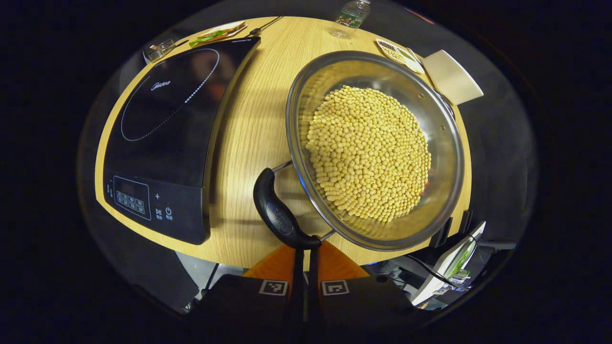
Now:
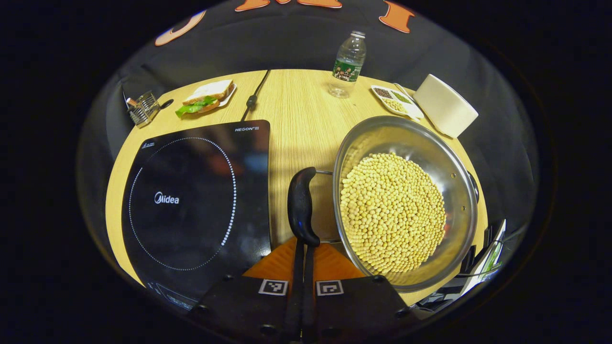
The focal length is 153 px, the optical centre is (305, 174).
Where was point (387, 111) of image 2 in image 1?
[384, 55]
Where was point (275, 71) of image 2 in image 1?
[286, 17]
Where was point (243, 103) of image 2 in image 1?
[247, 32]
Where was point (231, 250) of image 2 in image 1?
[192, 106]
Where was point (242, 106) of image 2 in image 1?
[246, 33]
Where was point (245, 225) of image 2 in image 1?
[212, 88]
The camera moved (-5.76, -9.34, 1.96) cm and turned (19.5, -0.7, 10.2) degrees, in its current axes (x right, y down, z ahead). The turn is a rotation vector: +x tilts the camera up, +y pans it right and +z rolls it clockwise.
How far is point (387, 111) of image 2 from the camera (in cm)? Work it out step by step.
Same point in image 1: (384, 55)
Lens distortion: too large to triangulate
Estimated depth ≈ 31.0 cm
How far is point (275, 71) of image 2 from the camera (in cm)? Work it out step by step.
Same point in image 1: (286, 17)
Lens distortion: too large to triangulate
Estimated depth ≈ 37.9 cm
